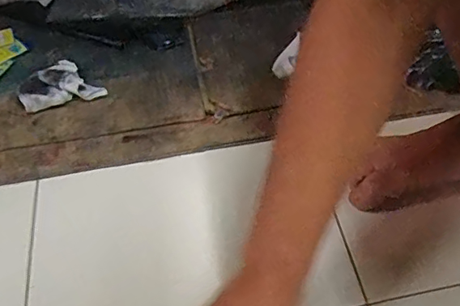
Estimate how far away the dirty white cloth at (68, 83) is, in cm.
59.3
